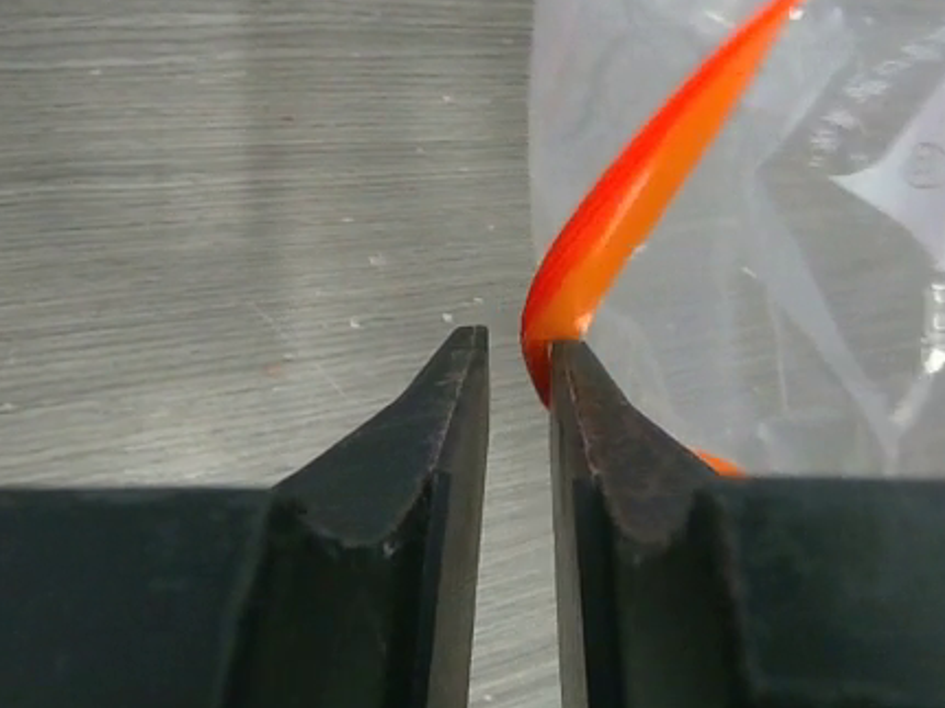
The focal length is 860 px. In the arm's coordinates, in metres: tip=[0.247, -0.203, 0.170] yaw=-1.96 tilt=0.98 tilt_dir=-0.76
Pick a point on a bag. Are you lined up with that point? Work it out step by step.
Bag: at (860, 290)
Where the gripper would land if lowered straight down: (295, 303)
Error right in the picture ≈ 0.266 m
Error up in the picture ≈ 0.001 m
Picture right, in the arm's axes = (cos(yaw), sin(yaw)) = (cos(-1.96), sin(-1.96)) = (-0.379, -0.925)
Picture up, in the arm's axes = (-sin(yaw), cos(yaw)) = (0.925, -0.379)
Move = error right * picture right + error up * picture up = 0.266 * (-0.379, -0.925) + 0.001 * (0.925, -0.379) = (-0.100, -0.246) m
Target = tip + move = (0.247, -0.203) + (-0.100, -0.246) = (0.147, -0.449) m
Length of the move = sqrt((-0.100)^2 + (-0.246)^2) = 0.266 m
Lined up (within 0.02 m)? 0.266 >= 0.02, so no
